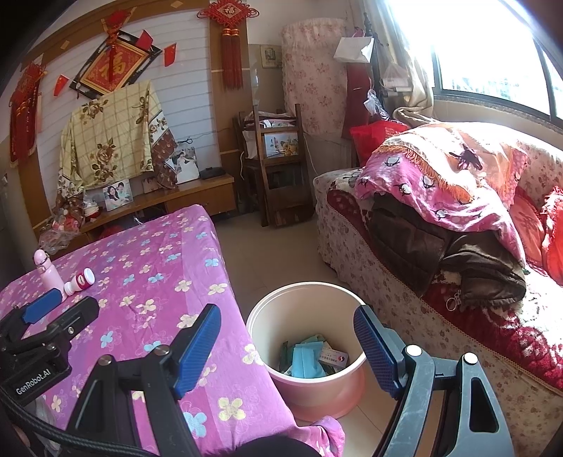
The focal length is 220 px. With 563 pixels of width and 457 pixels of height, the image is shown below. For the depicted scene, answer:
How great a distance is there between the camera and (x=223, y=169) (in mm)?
1687

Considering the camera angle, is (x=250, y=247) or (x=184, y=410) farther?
(x=250, y=247)

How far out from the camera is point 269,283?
1100mm

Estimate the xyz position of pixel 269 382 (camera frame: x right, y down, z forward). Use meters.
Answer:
(-0.021, 0.175, 0.242)

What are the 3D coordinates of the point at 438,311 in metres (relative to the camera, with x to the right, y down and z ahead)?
(0.404, 0.169, 0.449)

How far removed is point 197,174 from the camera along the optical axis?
64.50 inches

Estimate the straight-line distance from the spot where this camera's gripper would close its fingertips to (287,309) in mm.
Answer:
426

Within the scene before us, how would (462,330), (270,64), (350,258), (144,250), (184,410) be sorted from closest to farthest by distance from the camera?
(184,410), (462,330), (144,250), (350,258), (270,64)

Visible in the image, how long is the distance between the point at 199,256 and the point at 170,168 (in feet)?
4.293

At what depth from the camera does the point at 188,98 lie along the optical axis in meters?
1.344

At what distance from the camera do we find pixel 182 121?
4.641 feet

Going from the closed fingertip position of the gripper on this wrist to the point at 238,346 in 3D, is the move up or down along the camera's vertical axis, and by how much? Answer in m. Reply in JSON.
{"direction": "down", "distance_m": 0.109}

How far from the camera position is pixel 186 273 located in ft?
1.498

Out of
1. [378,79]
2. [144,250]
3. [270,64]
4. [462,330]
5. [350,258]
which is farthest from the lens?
[270,64]

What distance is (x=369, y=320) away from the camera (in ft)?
0.315

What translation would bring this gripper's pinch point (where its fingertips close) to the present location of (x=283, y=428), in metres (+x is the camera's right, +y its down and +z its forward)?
(-0.004, 0.170, 0.054)

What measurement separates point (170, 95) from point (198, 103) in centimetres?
26.0

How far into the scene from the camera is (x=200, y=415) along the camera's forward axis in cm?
19.3

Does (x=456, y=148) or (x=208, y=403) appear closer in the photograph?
(x=208, y=403)

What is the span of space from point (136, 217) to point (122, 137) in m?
0.652

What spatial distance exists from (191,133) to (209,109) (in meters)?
0.255

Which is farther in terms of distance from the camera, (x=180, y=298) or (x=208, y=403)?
(x=180, y=298)

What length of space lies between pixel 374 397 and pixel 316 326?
338 mm

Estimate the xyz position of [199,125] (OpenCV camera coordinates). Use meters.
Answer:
(-0.719, -1.027, 1.497)

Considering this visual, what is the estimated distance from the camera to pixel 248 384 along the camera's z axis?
0.237 m

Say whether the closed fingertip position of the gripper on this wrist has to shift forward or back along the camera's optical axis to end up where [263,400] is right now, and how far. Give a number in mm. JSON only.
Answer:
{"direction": "forward", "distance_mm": 87}

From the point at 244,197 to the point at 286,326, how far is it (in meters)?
1.535
